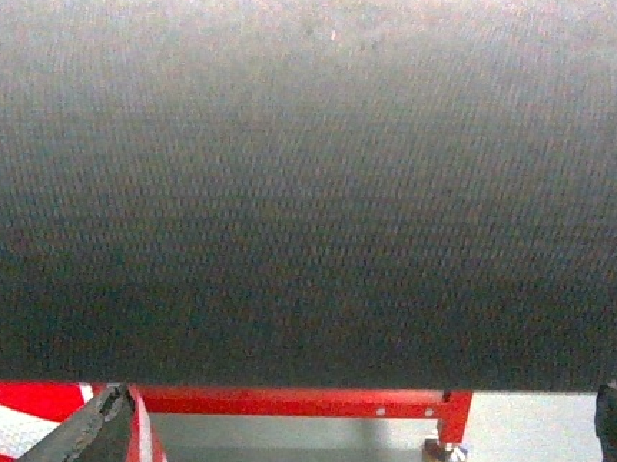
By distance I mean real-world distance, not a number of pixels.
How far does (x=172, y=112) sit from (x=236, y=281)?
4.3 centimetres

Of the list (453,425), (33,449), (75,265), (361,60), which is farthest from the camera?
(453,425)

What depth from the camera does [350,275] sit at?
0.424 feet

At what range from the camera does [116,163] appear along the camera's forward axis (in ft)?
0.430

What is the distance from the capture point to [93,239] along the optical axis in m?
0.127

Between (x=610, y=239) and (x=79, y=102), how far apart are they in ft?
0.421

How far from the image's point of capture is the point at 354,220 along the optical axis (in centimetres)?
12.9

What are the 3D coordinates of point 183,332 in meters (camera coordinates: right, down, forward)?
(-0.029, 0.024, 0.133)

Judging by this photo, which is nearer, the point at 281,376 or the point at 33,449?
the point at 33,449

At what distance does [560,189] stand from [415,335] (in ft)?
0.154

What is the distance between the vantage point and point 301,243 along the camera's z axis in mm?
128

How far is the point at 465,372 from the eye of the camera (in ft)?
0.455

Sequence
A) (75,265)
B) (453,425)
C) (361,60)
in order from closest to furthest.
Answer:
1. (75,265)
2. (361,60)
3. (453,425)

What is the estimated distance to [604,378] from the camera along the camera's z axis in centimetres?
13.9

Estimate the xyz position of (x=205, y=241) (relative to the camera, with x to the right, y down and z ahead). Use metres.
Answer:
(-0.023, 0.002, 0.128)

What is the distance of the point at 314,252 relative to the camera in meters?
0.128

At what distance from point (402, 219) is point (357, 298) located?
0.021m

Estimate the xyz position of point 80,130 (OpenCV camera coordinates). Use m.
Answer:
(-0.053, -0.023, 0.135)

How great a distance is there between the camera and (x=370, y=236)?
128mm

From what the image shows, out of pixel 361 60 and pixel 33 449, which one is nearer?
pixel 33 449

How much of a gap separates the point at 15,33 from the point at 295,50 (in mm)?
83

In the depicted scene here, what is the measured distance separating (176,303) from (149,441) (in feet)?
2.207
